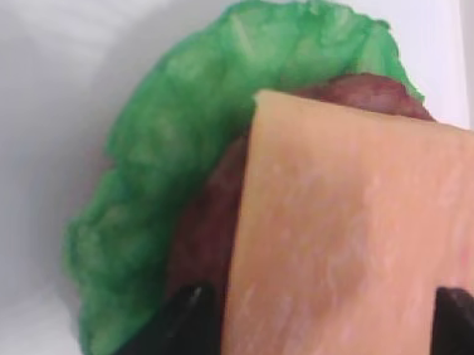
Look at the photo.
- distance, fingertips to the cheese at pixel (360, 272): 2 cm
